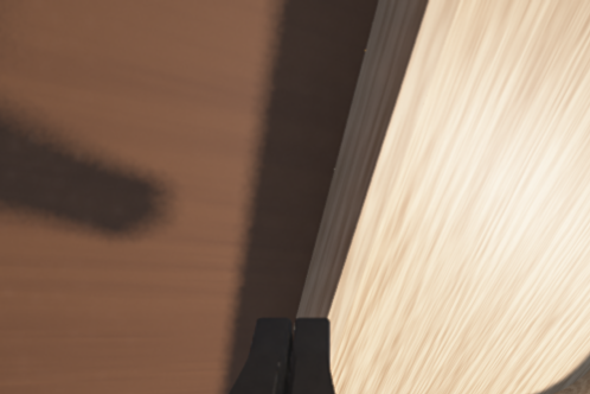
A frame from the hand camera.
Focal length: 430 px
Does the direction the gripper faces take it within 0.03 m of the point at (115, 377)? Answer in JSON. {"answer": false}
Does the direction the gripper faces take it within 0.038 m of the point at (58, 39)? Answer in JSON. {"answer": false}
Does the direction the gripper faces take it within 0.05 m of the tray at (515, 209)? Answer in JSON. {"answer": false}
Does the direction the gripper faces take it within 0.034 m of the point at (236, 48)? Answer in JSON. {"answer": false}
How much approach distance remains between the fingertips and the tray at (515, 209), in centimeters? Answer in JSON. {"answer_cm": 5.6}
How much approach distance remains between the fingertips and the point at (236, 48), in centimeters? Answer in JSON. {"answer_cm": 1.9}
